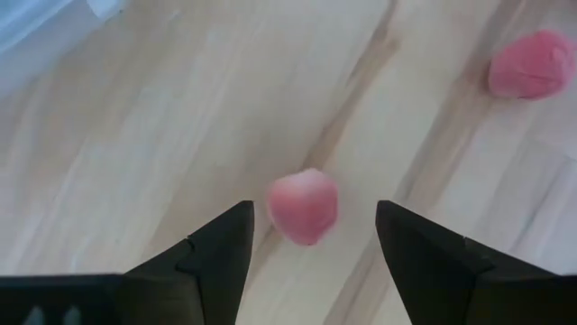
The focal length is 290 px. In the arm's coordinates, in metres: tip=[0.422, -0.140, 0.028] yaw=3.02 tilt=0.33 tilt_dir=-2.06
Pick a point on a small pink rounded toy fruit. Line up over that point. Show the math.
Small pink rounded toy fruit: at (532, 70)
Spot straight below the gripper: (304, 201)
Error right in the image ≈ 0.093 m
Error up in the image ≈ 0.059 m
Image right, in the arm's axes = (cos(yaw), sin(yaw)) = (cos(3.02), sin(3.02)) = (-0.993, 0.121)
Image up, in the arm's axes = (-sin(yaw), cos(yaw)) = (-0.121, -0.993)
Move = error right × image right + error up × image up = 0.093 × (-0.993, 0.121) + 0.059 × (-0.121, -0.993) = (-0.099, -0.047) m
New position = tip + move = (0.422, -0.140) + (-0.099, -0.047) = (0.323, -0.187) m
Length of the move = √((-0.099)² + (-0.047)²) = 0.110 m
Already lined up (within 0.02 m)? 0.110 ≥ 0.02, so no
